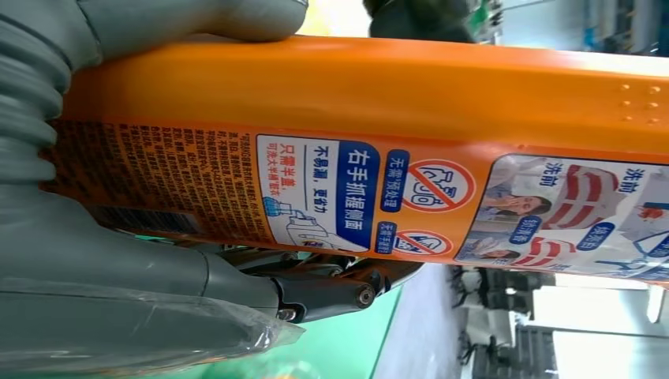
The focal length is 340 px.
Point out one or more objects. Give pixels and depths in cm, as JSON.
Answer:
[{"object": "held orange bottle", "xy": [394, 103], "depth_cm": 8.2}]

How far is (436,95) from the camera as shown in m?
0.081
